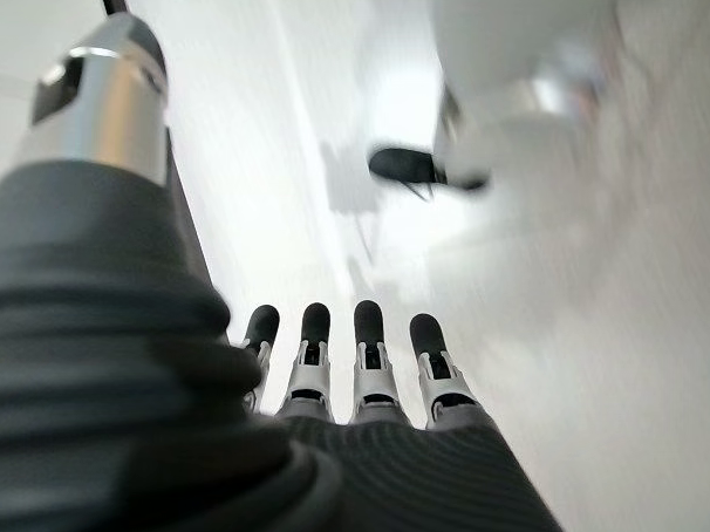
| pixel (9, 147) observed depth (centimeters) | 33.5 |
| point-to-point distance pixel (649, 67)–pixel (573, 148) (centimeters) | 14.8 |
| estimated depth of pixel (565, 492) (centimeters) | 69.0 |
| depth of pixel (705, 382) (centimeters) | 65.4 |
| range to pixel (189, 179) (centimeters) | 63.1 |
